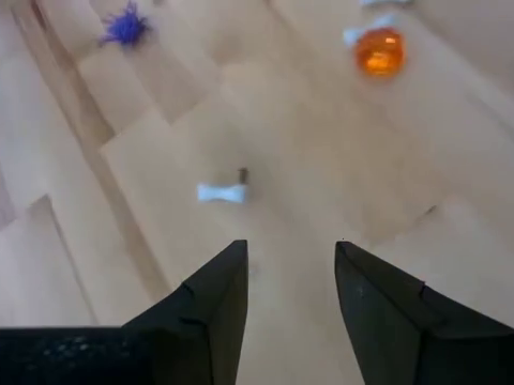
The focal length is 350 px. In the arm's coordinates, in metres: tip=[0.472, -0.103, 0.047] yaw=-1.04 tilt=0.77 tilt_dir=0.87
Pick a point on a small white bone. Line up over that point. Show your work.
Small white bone: at (224, 193)
Going straight down, the gripper lands at: (318, 275)
Error right in the image ≈ -0.043 m
Error up in the image ≈ 0.043 m
Image right, in the arm's axes = (cos(yaw), sin(yaw)) = (cos(-1.04), sin(-1.04)) = (0.506, -0.862)
Image up, in the arm's axes = (-sin(yaw), cos(yaw)) = (0.862, 0.506)
Move = error right × image right + error up × image up = -0.043 × (0.506, -0.862) + 0.043 × (0.862, 0.506) = (0.015, 0.059) m
Target = tip + move = (0.472, -0.103) + (0.015, 0.059) = (0.487, -0.044) m
Length of the move = √(0.015² + 0.059²) = 0.061 m
Lined up already (within 0.02 m)? 0.061 ≥ 0.02, so no
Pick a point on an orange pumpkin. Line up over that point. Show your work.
Orange pumpkin: at (381, 49)
Going straight down, the gripper lands at: (318, 275)
Error right in the image ≈ 0.040 m
Error up in the image ≈ 0.105 m
Image right, in the arm's axes = (cos(yaw), sin(yaw)) = (cos(-1.04), sin(-1.04)) = (0.506, -0.862)
Image up, in the arm's axes = (-sin(yaw), cos(yaw)) = (0.862, 0.506)
Move = error right × image right + error up × image up = 0.040 × (0.506, -0.862) + 0.105 × (0.862, 0.506) = (0.111, 0.019) m
Target = tip + move = (0.472, -0.103) + (0.111, 0.019) = (0.583, -0.084) m
Length of the move = √(0.111² + 0.019²) = 0.113 m
Lined up already (within 0.02 m)? 0.113 ≥ 0.02, so no
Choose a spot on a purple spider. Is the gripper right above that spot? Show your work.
Purple spider: at (124, 27)
Going straight down, the gripper lands at: (318, 275)
Error right in the image ≈ -0.115 m
Error up in the image ≈ 0.166 m
Image right, in the arm's axes = (cos(yaw), sin(yaw)) = (cos(-1.04), sin(-1.04)) = (0.506, -0.862)
Image up, in the arm's axes = (-sin(yaw), cos(yaw)) = (0.862, 0.506)
Move = error right × image right + error up × image up = -0.115 × (0.506, -0.862) + 0.166 × (0.862, 0.506) = (0.085, 0.183) m
Target = tip + move = (0.472, -0.103) + (0.085, 0.183) = (0.557, 0.080) m
Length of the move = √(0.085² + 0.183²) = 0.202 m
Lined up (within 0.02 m)? 0.202 ≥ 0.02, so no
